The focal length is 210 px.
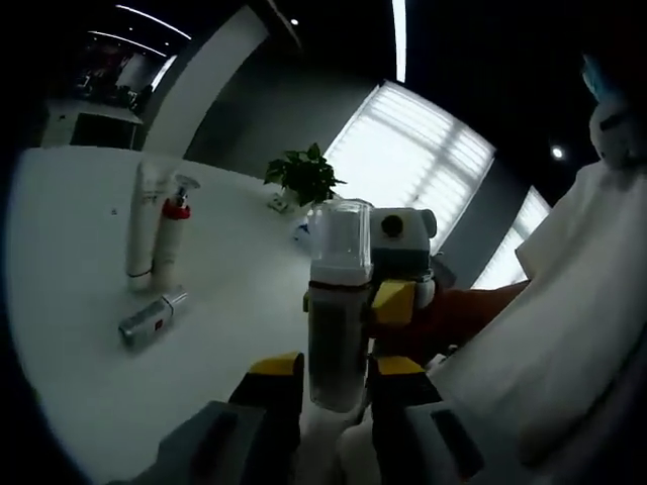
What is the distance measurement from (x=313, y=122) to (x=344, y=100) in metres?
0.500

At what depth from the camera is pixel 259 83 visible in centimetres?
229.3

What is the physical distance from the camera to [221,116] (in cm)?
245.1

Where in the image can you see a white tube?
[141, 217]

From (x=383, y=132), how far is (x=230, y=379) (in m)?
2.678

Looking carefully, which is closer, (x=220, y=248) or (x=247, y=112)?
(x=220, y=248)

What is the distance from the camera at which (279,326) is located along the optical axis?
34.9cm

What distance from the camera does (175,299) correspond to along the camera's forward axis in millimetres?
224

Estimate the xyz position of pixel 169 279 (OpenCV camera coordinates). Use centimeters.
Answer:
(-25.1, 3.5, 25.5)

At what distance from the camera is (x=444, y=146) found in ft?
6.777

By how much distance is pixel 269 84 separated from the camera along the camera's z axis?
2.277 m

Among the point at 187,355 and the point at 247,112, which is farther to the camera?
the point at 247,112

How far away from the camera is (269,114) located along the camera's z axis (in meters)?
2.357

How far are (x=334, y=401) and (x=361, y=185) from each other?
245.5cm

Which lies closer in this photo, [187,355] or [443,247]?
[187,355]

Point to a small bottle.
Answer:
(152,317)

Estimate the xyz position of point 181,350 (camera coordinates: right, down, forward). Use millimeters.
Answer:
(-186, 115, 195)

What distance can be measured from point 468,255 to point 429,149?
4.373 ft

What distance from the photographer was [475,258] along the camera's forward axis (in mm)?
2118
